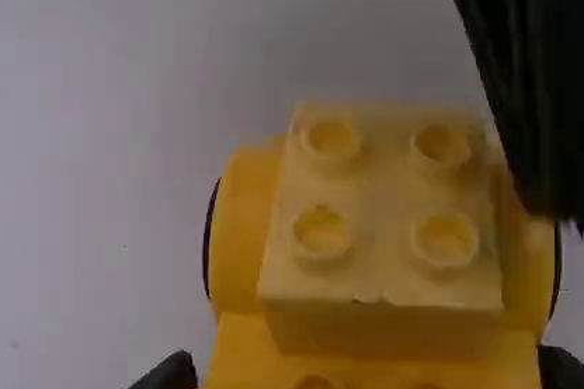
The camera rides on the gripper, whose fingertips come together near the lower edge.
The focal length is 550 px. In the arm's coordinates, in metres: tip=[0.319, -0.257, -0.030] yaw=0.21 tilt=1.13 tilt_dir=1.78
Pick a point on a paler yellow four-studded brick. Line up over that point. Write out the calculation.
Paler yellow four-studded brick: pixel (381, 198)
Going straight down, the gripper lands at: (367, 381)
Offset right in the picture ≈ 0.002 m
Offset up in the picture ≈ 0.014 m
Picture right, in the arm's axes = (cos(yaw), sin(yaw)) = (cos(0.21), sin(0.21)) = (0.978, 0.208)
Picture up, in the arm's axes = (-sin(yaw), cos(yaw)) = (-0.208, 0.978)
Move = offset right × picture right + offset up × picture up = 0.002 × (0.978, 0.208) + 0.014 × (-0.208, 0.978) = (-0.001, 0.014) m
New position = tip + move = (0.319, -0.257) + (-0.001, 0.014) = (0.318, -0.243) m
Length of the move = √((-0.001)² + 0.014²) = 0.014 m
Lined up to begin with (within 0.02 m)? 0.014 < 0.02, so yes
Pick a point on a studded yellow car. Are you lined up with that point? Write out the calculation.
Studded yellow car: pixel (372, 367)
Going straight down, the gripper lands at: (367, 381)
Offset right in the picture ≈ 0.000 m
Offset up in the picture ≈ -0.003 m
Picture right, in the arm's axes = (cos(yaw), sin(yaw)) = (cos(0.21), sin(0.21)) = (0.978, 0.208)
Picture up, in the arm's axes = (-sin(yaw), cos(yaw)) = (-0.208, 0.978)
Move = offset right × picture right + offset up × picture up = 0.000 × (0.978, 0.208) + (-0.003) × (-0.208, 0.978) = (0.001, -0.003) m
New position = tip + move = (0.319, -0.257) + (0.001, -0.003) = (0.320, -0.260) m
Length of the move = √(0.001² + (-0.003)²) = 0.003 m
Lined up (within 0.02 m)? 0.003 < 0.02, so yes
